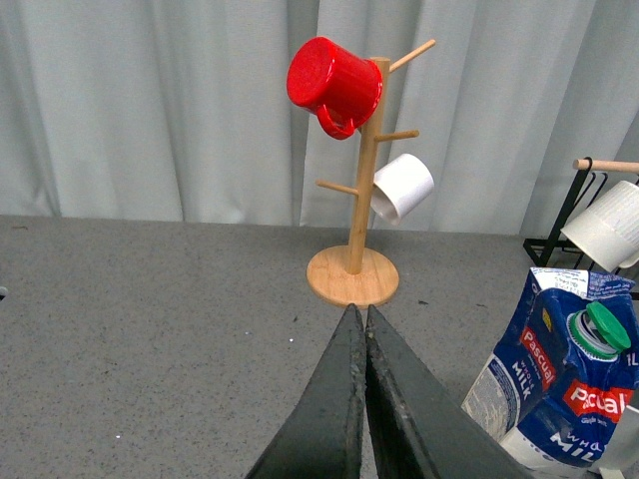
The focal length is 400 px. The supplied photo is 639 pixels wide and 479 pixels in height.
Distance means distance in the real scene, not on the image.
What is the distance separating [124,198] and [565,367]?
644mm

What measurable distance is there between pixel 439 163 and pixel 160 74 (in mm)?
433

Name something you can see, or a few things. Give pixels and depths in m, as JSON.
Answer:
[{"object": "small white cup", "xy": [402, 186], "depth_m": 0.490}, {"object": "wooden mug tree", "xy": [352, 269], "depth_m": 0.560}, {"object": "red mug", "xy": [333, 84], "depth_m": 0.363}]

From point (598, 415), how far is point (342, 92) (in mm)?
315

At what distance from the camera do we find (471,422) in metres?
0.064

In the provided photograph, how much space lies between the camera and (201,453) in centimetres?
35.2

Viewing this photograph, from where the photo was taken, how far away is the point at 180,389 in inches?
15.93

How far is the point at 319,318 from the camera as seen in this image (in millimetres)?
503

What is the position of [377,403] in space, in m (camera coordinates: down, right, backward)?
(0.032, 0.012, -0.080)

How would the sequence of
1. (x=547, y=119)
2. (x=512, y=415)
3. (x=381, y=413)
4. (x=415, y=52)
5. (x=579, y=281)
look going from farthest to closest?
1. (x=547, y=119)
2. (x=415, y=52)
3. (x=512, y=415)
4. (x=579, y=281)
5. (x=381, y=413)

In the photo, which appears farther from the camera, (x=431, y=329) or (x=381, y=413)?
(x=431, y=329)

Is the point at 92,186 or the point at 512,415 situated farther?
the point at 92,186

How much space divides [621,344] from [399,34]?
1.542ft

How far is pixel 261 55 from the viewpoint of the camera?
534 mm

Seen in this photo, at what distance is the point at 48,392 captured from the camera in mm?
392

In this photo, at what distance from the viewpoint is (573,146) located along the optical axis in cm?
63.7

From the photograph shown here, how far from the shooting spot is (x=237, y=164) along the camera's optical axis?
0.625 meters

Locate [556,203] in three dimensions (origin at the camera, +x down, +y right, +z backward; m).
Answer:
(-0.075, 0.417, -0.695)
